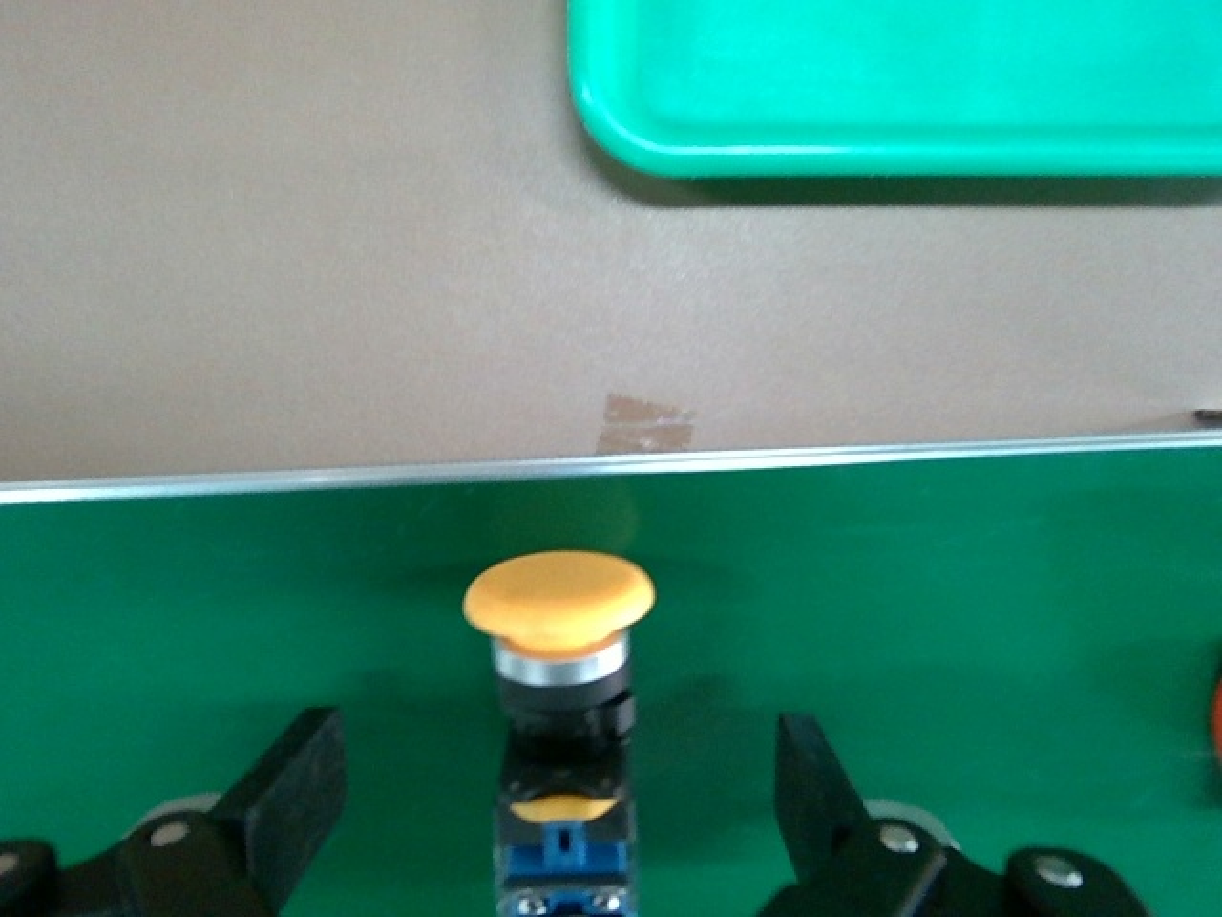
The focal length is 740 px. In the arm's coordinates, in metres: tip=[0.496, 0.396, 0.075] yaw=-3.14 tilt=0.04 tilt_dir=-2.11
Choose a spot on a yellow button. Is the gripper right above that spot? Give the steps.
Yellow button: pixel (554, 602)
Where the gripper would land: (567, 731)
Gap right in the picture ~ -0.001 m
Gap up in the picture ~ 0.033 m
Picture right, in the arm's axes = (cos(yaw), sin(yaw)) = (cos(-3.14), sin(-3.14)) = (-1.000, -0.002)
Picture up, in the arm's axes = (-sin(yaw), cos(yaw)) = (0.002, -1.000)
Move = gap right * picture right + gap up * picture up = -0.001 * (-1.000, -0.002) + 0.033 * (0.002, -1.000) = (0.001, -0.033) m
Target = tip + move = (0.496, 0.396) + (0.001, -0.033) = (0.497, 0.363) m
Distance to move = sqrt(0.001**2 + (-0.033)**2) = 0.033 m
Lined up (within 0.02 m)? 0.033 >= 0.02, so no
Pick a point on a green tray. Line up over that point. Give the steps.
Green tray: pixel (690, 86)
Where the gripper would land: (567, 731)
Gap right in the picture ~ 0.038 m
Gap up in the picture ~ 0.171 m
Picture right, in the arm's axes = (cos(yaw), sin(yaw)) = (cos(-3.14), sin(-3.14)) = (-1.000, -0.002)
Picture up, in the arm's axes = (-sin(yaw), cos(yaw)) = (0.002, -1.000)
Move = gap right * picture right + gap up * picture up = 0.038 * (-1.000, -0.002) + 0.171 * (0.002, -1.000) = (-0.038, -0.171) m
Target = tip + move = (0.496, 0.396) + (-0.038, -0.171) = (0.458, 0.225) m
Distance to move = sqrt((-0.038)**2 + (-0.171)**2) = 0.175 m
Lined up already (within 0.02 m)? 0.175 >= 0.02, so no
